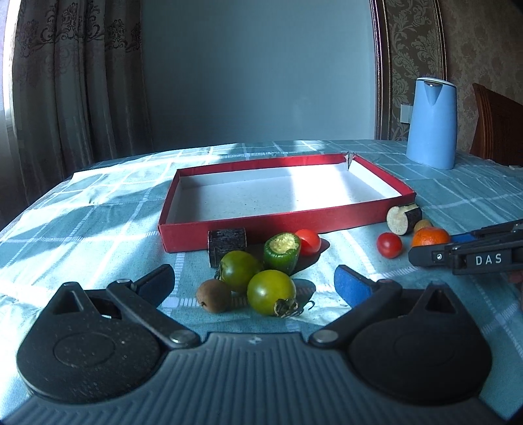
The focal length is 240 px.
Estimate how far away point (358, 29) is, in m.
0.88
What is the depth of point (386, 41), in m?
0.80
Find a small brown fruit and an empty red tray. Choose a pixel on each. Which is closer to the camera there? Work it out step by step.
Small brown fruit: at (213, 295), depth ≈ 16.4 cm
Empty red tray: at (294, 219), depth ≈ 24.5 cm
Comparison: 16.4 < 24.5
Closer: small brown fruit
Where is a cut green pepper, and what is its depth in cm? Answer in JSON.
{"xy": [281, 251], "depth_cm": 20.2}
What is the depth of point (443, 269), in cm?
17.6
